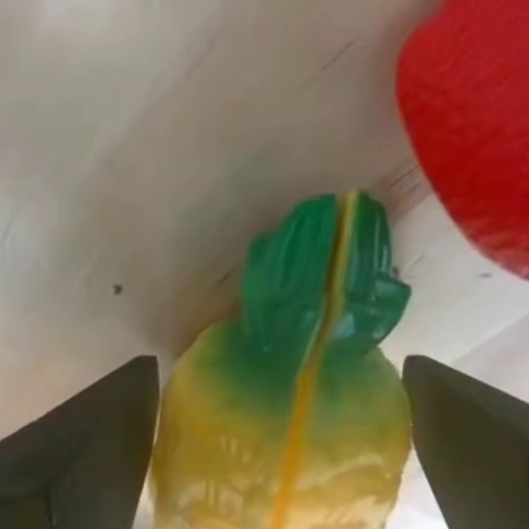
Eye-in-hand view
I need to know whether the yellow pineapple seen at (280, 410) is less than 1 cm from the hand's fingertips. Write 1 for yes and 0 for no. 0
